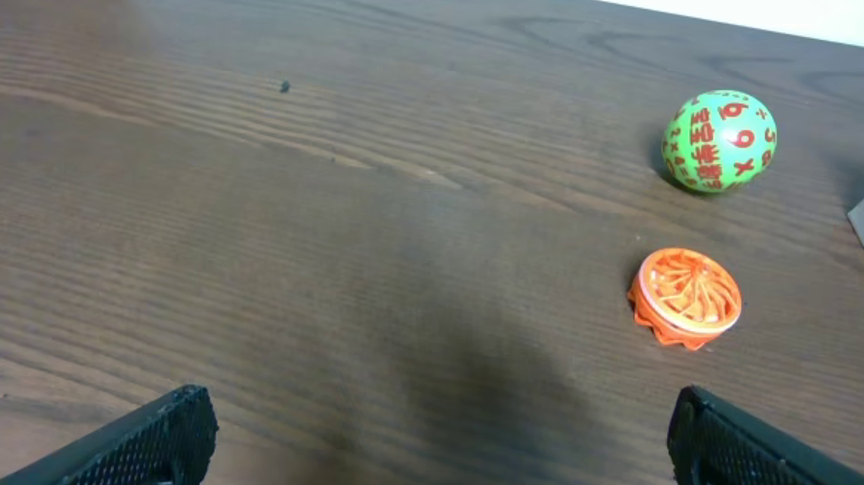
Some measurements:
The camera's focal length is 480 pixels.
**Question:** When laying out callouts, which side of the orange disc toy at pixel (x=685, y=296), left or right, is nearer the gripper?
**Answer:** Left

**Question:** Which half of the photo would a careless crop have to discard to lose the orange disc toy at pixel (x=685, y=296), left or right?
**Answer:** Right

